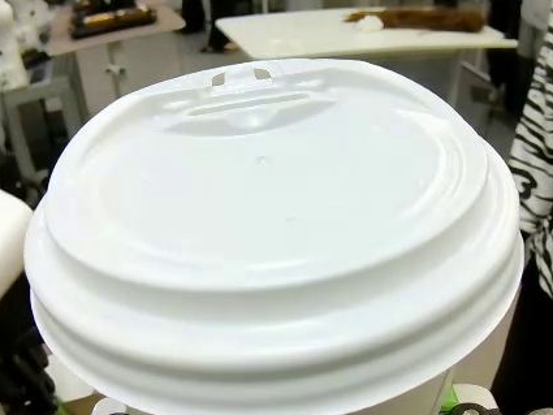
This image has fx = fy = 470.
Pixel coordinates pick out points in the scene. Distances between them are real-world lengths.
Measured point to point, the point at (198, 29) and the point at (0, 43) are 3.5 m apart.
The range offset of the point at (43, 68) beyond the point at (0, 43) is 0.3 m.
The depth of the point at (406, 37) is 1.7 m.
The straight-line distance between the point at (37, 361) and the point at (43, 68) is 2.2 m.
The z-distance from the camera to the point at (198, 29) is 4.9 m.
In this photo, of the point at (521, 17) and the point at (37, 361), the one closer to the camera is the point at (37, 361).
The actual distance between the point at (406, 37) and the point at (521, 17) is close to 1.6 m.
